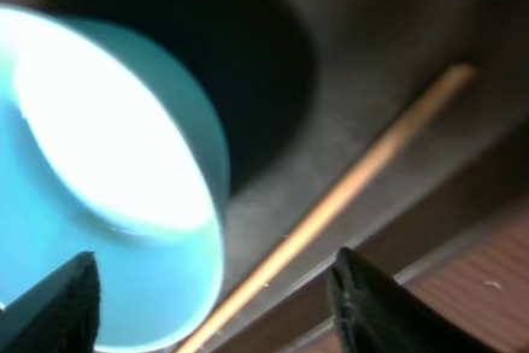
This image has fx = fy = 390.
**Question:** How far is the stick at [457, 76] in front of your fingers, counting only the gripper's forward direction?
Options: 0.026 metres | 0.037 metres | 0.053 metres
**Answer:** 0.037 metres

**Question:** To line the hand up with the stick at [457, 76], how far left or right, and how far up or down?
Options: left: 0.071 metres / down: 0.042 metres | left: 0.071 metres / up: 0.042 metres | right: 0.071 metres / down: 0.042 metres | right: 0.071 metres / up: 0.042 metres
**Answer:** right: 0.071 metres / up: 0.042 metres

